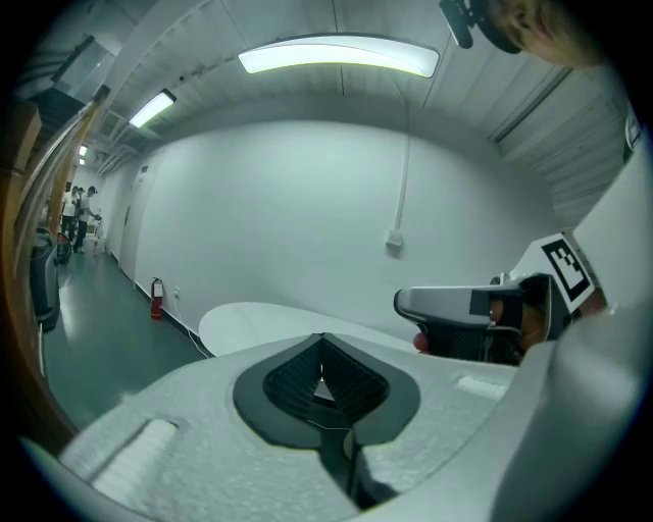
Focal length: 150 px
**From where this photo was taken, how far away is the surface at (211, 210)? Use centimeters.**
I'd say 104.5 cm.

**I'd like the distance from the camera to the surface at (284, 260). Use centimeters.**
Approximately 96.6 cm.

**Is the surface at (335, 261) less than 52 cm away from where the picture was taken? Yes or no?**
No

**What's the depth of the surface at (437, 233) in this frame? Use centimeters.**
85.9 cm from the camera.

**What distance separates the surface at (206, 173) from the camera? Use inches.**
42.2 in from the camera.

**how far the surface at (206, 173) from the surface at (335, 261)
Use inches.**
About 54.4 in, straight-line.

